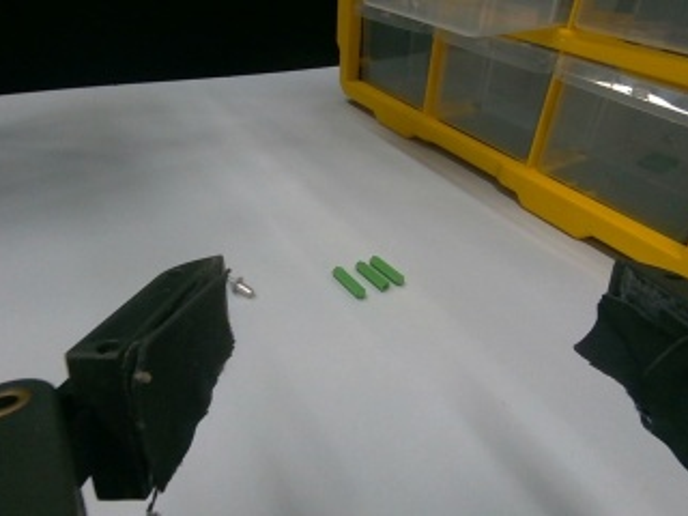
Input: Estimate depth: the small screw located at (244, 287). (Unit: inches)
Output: 10.0
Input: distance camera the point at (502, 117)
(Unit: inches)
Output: 13.8
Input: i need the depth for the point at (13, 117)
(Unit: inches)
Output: 17.4
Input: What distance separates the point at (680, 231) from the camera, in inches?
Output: 10.2
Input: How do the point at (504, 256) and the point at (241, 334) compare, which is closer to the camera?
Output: point at (241, 334)
